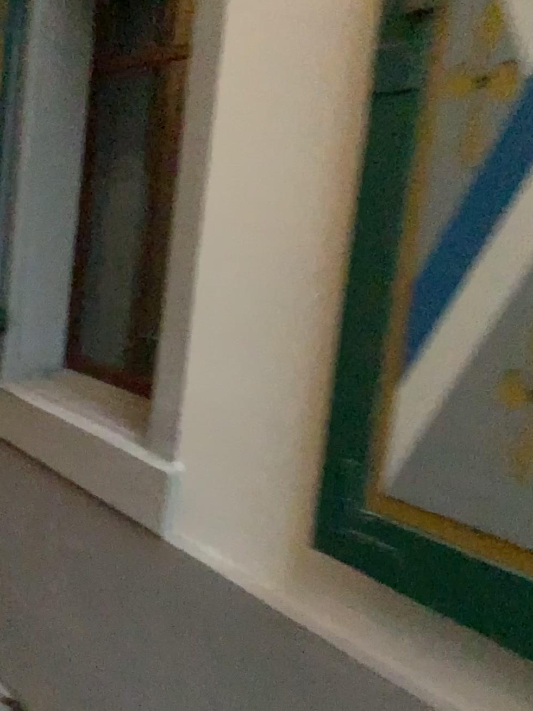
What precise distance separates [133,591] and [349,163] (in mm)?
1164

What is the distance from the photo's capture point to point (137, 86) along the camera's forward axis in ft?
9.58

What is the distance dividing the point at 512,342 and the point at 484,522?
0.84ft

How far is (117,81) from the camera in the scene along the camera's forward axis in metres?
2.87

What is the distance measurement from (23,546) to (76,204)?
44.1 inches

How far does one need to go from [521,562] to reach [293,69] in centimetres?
105

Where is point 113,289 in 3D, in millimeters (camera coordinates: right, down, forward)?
(-526, -226, 2964)

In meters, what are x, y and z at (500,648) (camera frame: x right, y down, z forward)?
(0.34, 0.42, 1.26)

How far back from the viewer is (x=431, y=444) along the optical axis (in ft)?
4.31

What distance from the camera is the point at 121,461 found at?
2.15m

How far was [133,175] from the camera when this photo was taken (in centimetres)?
296

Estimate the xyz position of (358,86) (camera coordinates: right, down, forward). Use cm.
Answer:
(17, -49, 158)

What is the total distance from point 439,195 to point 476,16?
0.26 m

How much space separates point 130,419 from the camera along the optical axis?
242cm

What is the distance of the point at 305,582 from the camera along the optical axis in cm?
165

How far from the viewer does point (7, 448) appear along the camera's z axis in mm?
2823

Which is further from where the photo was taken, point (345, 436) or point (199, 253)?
point (199, 253)

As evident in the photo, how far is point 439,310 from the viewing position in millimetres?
1307

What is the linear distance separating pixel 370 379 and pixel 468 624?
446 mm
